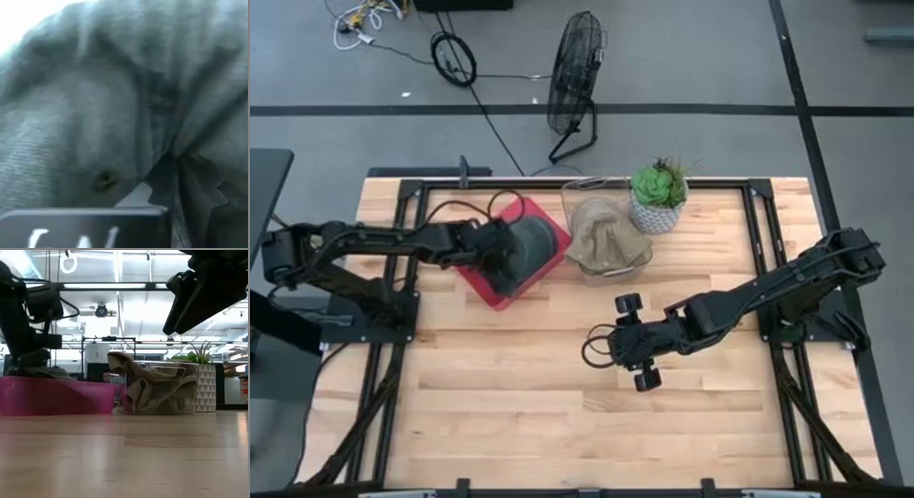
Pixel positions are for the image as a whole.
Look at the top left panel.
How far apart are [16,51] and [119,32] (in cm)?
4.7

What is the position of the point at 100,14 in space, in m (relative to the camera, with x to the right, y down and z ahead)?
(-0.011, -0.050, 0.106)

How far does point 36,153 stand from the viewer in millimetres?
99

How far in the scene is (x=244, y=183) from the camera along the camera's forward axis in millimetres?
91

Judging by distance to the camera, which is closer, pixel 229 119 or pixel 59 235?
pixel 59 235

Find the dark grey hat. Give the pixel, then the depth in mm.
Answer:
(161, 103), 105 mm

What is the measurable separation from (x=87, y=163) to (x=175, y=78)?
0.055m

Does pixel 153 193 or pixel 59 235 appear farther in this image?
pixel 153 193

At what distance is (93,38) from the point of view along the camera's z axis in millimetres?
107

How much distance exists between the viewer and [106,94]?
0.105 meters

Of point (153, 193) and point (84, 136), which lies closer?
point (153, 193)

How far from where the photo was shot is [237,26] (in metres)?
0.100

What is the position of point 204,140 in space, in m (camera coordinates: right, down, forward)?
(0.037, 0.008, 0.099)

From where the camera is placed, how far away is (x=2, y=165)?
100 mm

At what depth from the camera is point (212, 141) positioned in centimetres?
9.8

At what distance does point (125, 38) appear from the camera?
0.343 feet

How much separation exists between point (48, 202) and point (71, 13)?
8.5 cm

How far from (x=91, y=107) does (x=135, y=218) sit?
7.4 cm
